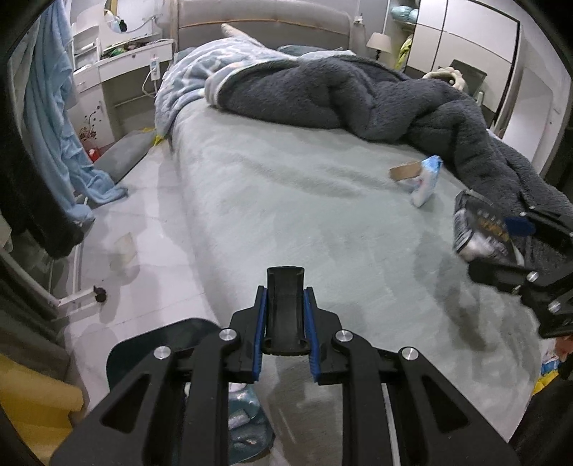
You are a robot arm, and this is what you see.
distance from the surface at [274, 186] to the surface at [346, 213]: 8.4 cm
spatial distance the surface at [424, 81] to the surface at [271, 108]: 30.8 cm
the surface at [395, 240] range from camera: 19.7 cm
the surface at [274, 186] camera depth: 24.1 cm
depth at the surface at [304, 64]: 28.1 cm
